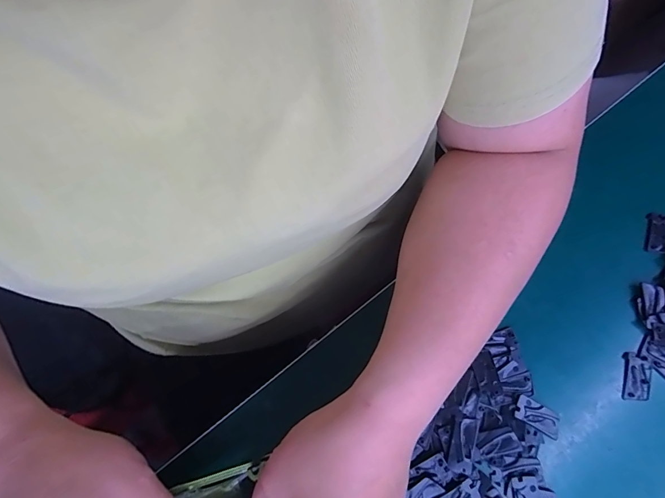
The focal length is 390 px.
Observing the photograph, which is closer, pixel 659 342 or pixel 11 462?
pixel 11 462

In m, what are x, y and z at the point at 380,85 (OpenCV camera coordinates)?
(0.023, -0.076, 0.179)

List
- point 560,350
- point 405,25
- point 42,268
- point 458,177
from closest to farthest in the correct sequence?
point 405,25, point 42,268, point 458,177, point 560,350

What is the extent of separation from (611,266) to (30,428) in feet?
1.300

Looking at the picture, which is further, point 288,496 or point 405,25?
point 288,496

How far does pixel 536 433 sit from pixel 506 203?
0.535 feet

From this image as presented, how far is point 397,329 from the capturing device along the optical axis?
8.85 inches

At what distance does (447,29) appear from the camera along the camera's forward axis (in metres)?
0.168

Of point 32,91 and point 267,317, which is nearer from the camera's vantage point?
point 32,91

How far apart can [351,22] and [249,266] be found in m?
0.150

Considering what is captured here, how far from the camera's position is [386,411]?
20.2cm

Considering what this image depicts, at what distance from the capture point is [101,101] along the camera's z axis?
0.564 feet

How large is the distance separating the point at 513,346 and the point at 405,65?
20.9 cm

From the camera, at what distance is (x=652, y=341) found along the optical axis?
0.261m

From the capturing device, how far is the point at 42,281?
0.201 metres

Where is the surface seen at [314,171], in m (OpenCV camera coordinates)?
(-0.008, -0.040, 0.199)

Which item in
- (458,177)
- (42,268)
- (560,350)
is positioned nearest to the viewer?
(42,268)

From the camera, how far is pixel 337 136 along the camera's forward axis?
0.189 m

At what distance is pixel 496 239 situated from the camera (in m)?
0.221

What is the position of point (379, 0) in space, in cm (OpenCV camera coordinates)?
(2.0, -10.0, 15.4)

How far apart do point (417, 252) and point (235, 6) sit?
0.163 metres

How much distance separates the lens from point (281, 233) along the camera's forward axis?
225 millimetres

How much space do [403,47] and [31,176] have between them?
0.557ft
